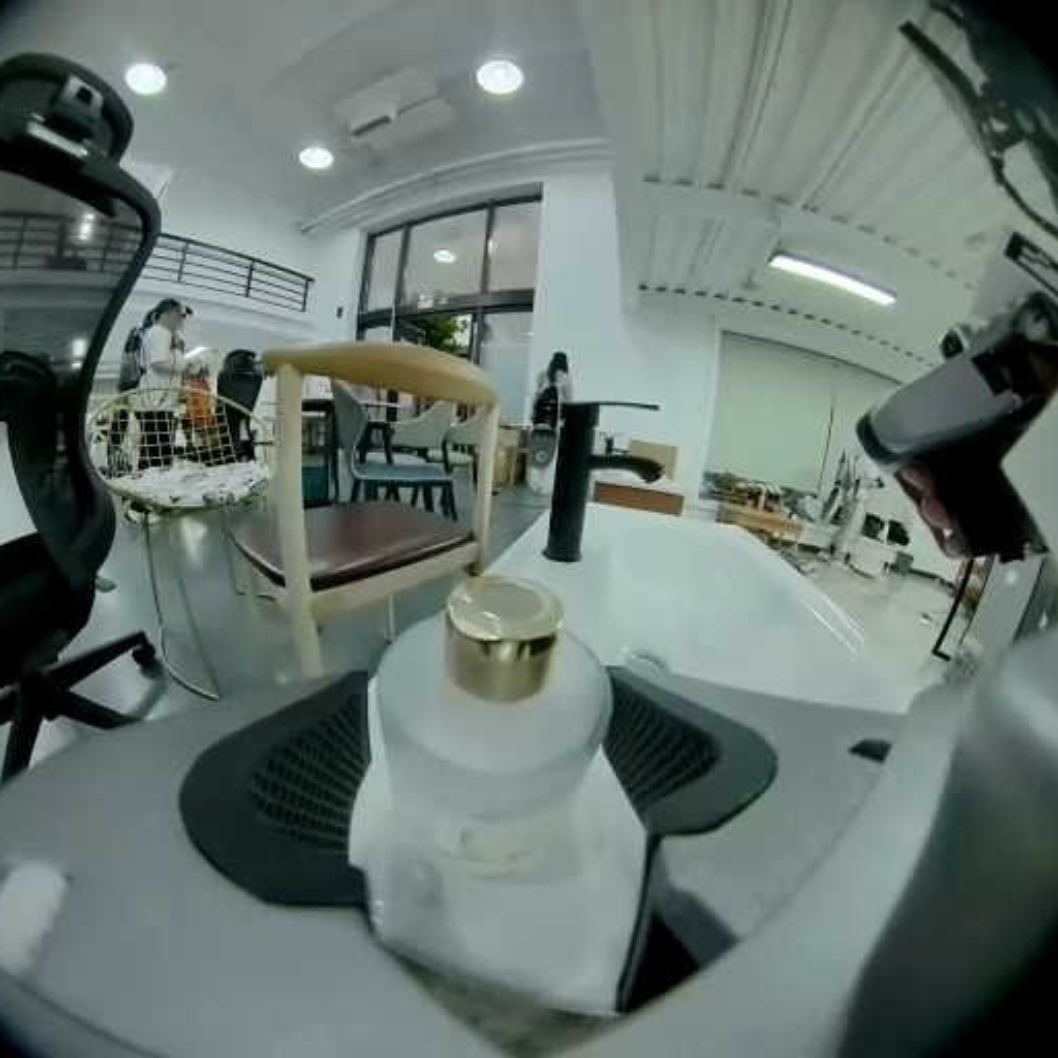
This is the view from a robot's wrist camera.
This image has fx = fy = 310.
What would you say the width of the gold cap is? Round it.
Around 2 cm, I'd say.
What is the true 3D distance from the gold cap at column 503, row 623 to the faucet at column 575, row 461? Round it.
Approximately 29 cm.
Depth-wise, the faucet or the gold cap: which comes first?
The gold cap is in front.
